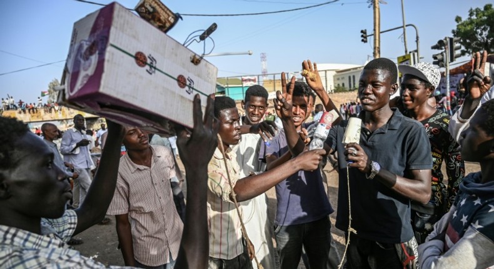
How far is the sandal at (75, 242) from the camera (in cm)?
536.3
